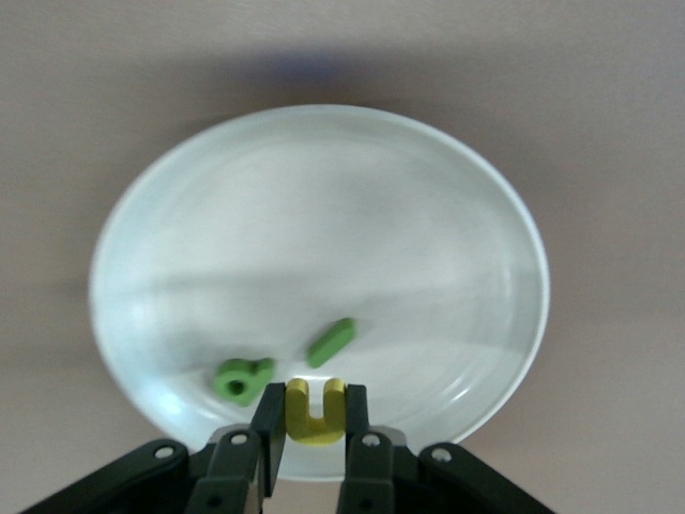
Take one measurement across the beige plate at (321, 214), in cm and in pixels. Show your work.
Actual size ~ 18.9 cm
Edge pixels: (90, 274), (549, 281)
Apparent size = sqrt((549 - 90)**2 + (281 - 274)**2) = 459 px
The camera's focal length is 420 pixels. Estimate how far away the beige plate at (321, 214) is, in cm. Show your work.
Distance = focal length * actual size / apparent size = 420 * 18.9 / 459 = 17.3 cm
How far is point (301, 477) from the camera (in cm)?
22.8
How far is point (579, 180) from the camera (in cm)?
18.3
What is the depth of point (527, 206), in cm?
18.8
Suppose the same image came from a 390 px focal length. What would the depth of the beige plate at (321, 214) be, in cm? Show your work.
Distance = focal length * actual size / apparent size = 390 * 18.9 / 459 = 16.1 cm
